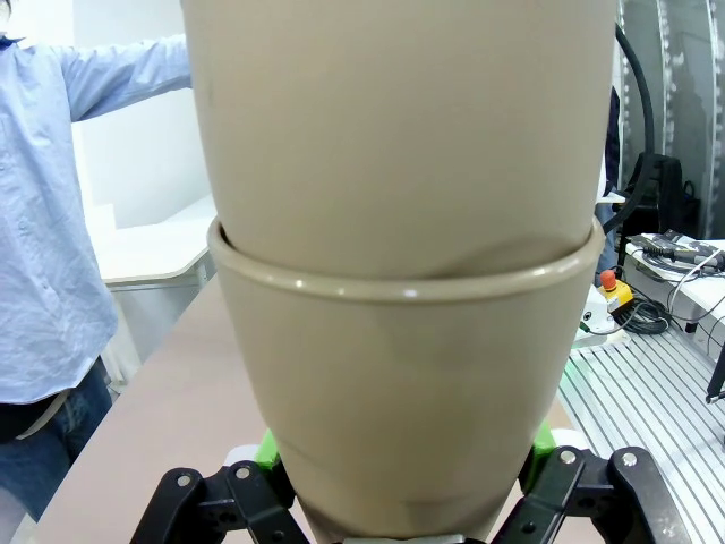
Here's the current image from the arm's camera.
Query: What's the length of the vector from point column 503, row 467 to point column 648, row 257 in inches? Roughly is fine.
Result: 44
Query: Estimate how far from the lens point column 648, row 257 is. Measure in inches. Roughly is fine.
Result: 37
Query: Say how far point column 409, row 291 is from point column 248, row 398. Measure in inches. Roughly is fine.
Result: 20
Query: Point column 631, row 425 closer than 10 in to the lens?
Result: no
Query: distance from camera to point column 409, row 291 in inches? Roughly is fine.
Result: 2
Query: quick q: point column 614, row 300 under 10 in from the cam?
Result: no
